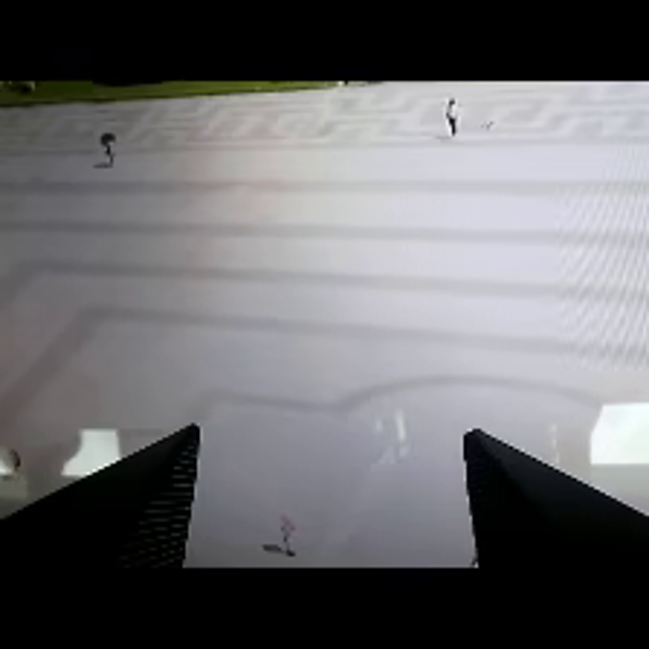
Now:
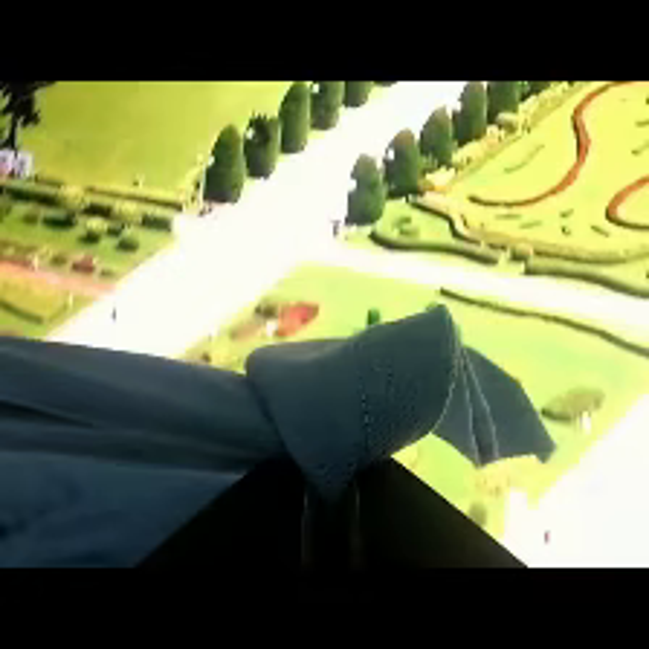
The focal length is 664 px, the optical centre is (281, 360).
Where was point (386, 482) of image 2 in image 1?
on the gripper
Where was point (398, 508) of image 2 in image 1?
on the gripper
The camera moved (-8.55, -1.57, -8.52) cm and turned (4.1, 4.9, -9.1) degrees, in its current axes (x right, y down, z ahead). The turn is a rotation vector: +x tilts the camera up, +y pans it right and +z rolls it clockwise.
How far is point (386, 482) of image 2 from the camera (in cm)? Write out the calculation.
Match in image 1: it moves with the camera, so can't triangulate
Depth ≈ 13.7 cm
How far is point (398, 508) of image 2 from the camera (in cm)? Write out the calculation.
Match in image 1: it moves with the camera, so can't triangulate
Depth ≈ 12.4 cm
